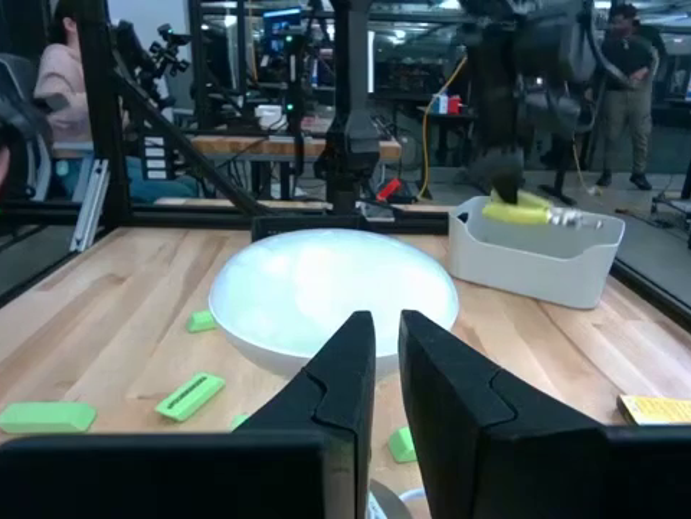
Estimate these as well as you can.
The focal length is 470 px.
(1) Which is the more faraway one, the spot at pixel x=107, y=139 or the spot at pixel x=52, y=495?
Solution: the spot at pixel x=107, y=139
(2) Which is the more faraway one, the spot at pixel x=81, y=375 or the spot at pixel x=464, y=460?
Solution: the spot at pixel x=81, y=375
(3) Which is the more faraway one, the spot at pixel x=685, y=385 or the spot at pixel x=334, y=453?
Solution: the spot at pixel x=685, y=385
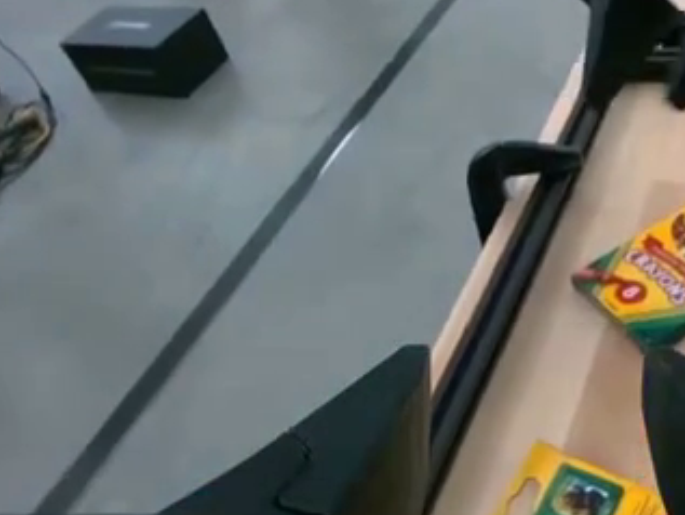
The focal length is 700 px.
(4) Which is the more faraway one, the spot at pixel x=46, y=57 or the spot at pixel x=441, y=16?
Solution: the spot at pixel x=46, y=57
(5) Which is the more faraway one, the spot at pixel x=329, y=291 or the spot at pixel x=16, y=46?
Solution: the spot at pixel x=16, y=46
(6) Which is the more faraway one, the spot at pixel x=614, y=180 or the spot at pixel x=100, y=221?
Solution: the spot at pixel x=100, y=221
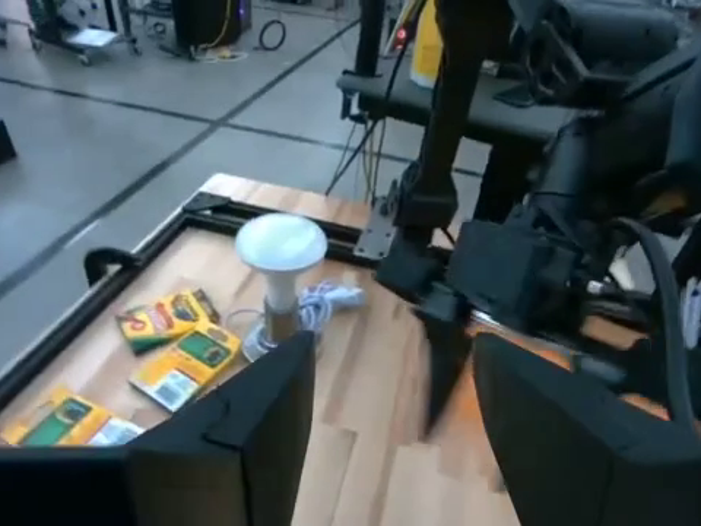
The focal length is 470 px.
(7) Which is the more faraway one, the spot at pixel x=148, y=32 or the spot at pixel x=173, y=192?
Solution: the spot at pixel x=148, y=32
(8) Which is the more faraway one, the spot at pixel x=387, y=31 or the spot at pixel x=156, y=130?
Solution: the spot at pixel x=156, y=130
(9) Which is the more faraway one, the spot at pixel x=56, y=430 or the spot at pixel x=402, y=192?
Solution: the spot at pixel x=402, y=192
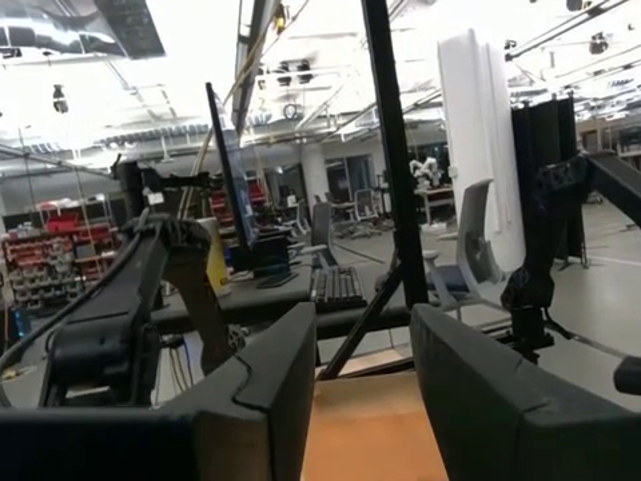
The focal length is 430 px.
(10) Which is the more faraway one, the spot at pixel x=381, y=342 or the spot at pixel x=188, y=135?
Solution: the spot at pixel x=188, y=135
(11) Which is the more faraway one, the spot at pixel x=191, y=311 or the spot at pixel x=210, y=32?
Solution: the spot at pixel x=210, y=32
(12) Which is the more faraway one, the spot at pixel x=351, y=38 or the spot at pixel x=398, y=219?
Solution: the spot at pixel x=351, y=38
